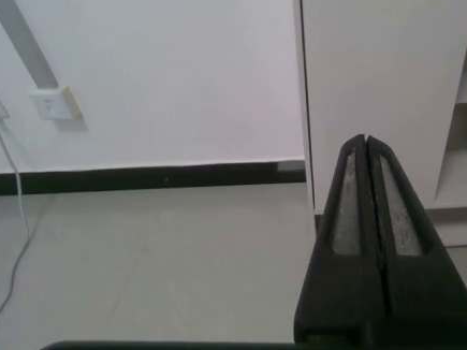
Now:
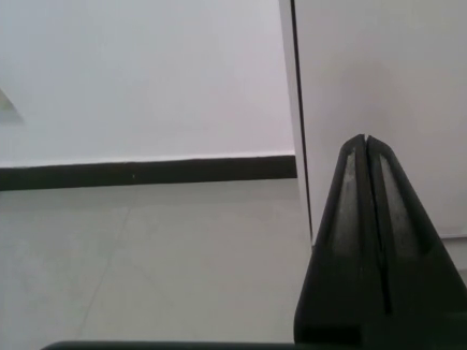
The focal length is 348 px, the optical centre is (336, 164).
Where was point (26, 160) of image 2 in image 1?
[82, 165]
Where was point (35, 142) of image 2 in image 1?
[93, 148]
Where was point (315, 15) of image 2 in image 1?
[321, 27]
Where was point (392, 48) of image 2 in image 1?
[368, 49]
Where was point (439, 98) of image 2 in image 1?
[402, 83]
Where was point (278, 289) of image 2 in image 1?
[288, 261]
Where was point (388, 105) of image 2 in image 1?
[368, 89]
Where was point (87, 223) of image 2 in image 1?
[128, 216]
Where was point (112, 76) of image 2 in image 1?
[163, 93]
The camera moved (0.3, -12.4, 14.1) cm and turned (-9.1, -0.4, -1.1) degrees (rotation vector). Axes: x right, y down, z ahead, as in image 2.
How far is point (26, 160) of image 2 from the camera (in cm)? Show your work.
In image 1: (82, 165)
Lens distortion: too large to triangulate
Estimated depth ≈ 62.7 cm
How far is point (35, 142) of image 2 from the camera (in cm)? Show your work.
In image 1: (93, 148)
Lens distortion: too large to triangulate
Estimated depth ≈ 60.3 cm
